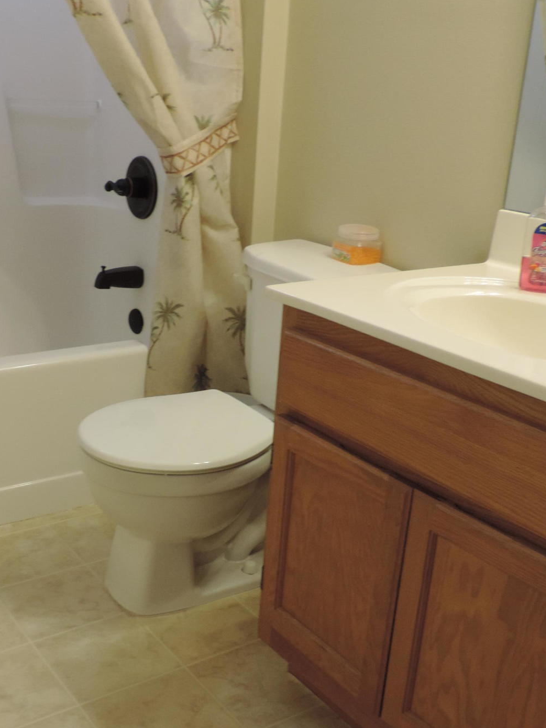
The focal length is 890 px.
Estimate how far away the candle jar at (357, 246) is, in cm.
198.4
